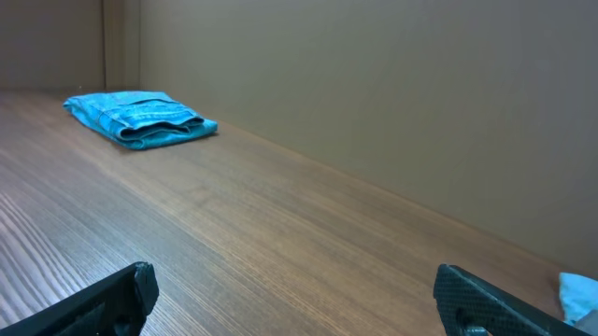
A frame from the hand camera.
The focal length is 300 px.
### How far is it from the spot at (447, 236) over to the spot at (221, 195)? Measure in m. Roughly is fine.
0.39 meters

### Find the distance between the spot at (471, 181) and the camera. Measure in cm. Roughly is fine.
55 centimeters

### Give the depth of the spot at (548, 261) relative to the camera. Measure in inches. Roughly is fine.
20 inches

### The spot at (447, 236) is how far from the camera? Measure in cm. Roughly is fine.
52 centimeters

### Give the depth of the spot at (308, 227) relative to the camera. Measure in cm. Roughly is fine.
46 centimeters

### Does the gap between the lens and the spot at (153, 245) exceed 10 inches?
yes

